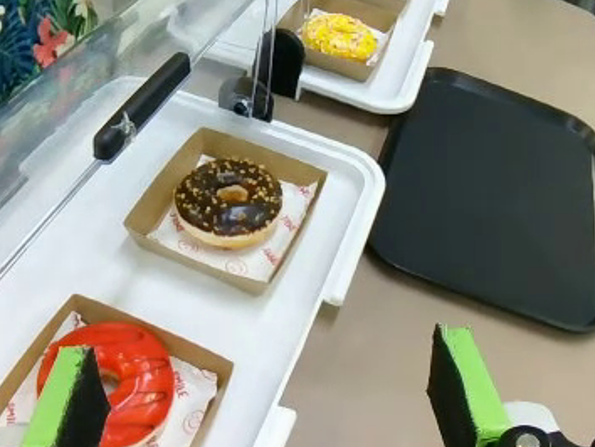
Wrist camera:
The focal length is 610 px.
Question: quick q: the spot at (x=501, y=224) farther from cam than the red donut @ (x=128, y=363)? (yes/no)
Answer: yes

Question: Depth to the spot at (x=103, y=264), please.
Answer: 482 millimetres

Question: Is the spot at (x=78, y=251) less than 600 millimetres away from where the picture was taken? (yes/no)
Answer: yes

